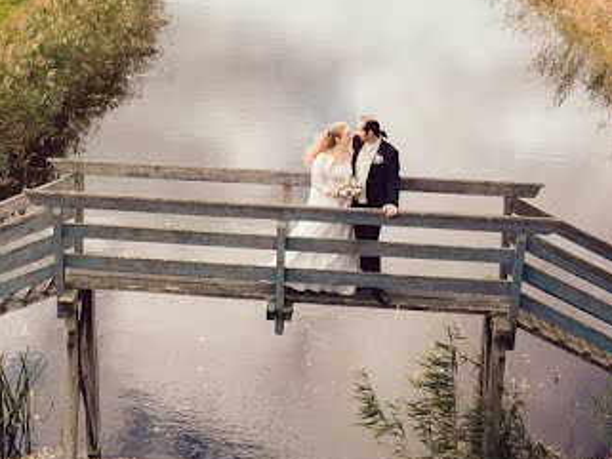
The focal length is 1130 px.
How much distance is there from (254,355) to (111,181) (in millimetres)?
8238

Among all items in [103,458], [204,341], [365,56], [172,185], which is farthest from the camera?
[365,56]

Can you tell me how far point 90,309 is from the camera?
1642 cm

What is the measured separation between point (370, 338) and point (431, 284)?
19.2 feet

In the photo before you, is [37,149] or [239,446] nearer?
[239,446]

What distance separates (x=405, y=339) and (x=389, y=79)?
17.0 m

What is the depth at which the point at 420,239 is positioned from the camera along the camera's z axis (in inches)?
952

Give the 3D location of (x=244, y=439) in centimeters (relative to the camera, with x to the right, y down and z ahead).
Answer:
(-96, 317, 1756)

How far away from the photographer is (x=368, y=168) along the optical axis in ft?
53.3

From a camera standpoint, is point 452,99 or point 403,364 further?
point 452,99

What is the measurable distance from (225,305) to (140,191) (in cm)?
486

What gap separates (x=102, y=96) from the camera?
33663 millimetres

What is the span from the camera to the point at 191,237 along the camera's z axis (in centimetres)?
1500

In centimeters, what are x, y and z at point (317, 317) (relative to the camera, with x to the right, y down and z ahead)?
(17, 160, 2137)

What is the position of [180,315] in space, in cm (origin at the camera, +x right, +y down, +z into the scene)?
(-237, 161, 2131)

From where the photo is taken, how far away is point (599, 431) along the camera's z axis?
60.8 feet

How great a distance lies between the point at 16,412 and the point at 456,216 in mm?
7441

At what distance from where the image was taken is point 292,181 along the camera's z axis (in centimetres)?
1661

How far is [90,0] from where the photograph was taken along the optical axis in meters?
37.7

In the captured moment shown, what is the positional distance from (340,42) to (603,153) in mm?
12154

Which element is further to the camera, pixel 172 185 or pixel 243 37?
pixel 243 37

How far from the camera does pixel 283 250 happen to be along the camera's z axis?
1483 cm

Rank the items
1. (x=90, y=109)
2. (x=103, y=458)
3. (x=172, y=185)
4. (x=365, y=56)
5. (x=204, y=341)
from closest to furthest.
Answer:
(x=103, y=458) → (x=204, y=341) → (x=172, y=185) → (x=90, y=109) → (x=365, y=56)
